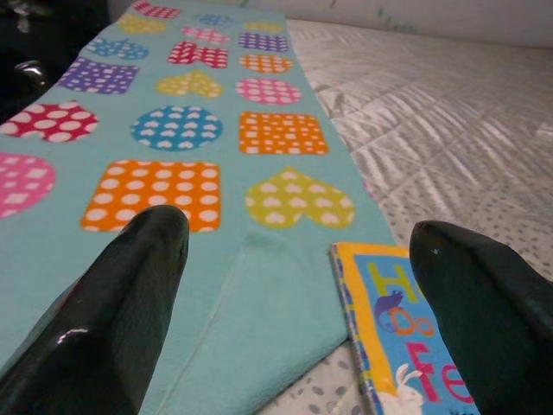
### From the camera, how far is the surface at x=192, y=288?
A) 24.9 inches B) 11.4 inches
B) 11.4 inches

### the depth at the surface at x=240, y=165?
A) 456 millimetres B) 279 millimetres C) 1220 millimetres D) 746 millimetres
A) 456 millimetres

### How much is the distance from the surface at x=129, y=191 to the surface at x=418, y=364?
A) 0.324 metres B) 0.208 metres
A) 0.324 metres

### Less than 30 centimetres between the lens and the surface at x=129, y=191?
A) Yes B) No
B) No

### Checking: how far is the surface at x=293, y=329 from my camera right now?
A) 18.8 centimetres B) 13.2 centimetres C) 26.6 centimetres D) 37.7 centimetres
C) 26.6 centimetres

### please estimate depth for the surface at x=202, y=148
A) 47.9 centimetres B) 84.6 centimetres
A) 47.9 centimetres

